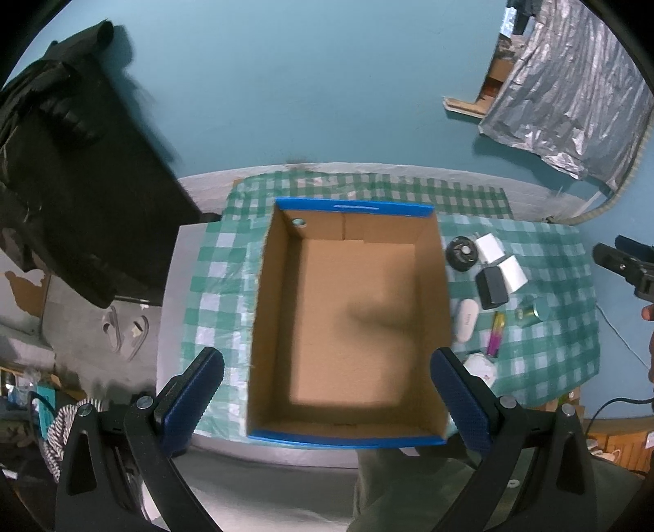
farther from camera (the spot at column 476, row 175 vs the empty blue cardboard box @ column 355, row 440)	The spot at column 476, row 175.
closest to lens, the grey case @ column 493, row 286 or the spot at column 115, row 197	The grey case @ column 493, row 286.
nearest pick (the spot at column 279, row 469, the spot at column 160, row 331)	The spot at column 160, row 331.
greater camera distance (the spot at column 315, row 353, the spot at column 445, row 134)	The spot at column 445, row 134.
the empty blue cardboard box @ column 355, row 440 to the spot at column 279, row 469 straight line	89 centimeters.
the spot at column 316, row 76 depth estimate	52 centimeters.
